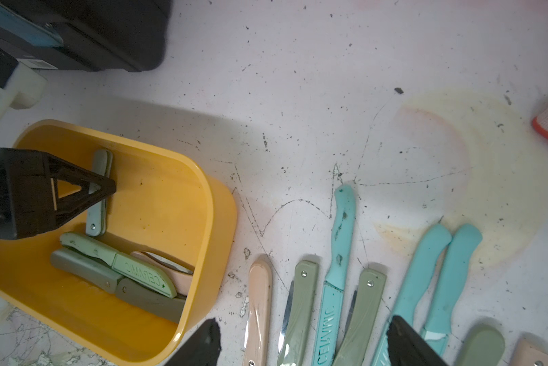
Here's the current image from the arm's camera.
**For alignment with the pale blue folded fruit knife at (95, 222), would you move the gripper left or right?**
left

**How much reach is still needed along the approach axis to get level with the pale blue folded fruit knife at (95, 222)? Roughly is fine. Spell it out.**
sixteen centimetres

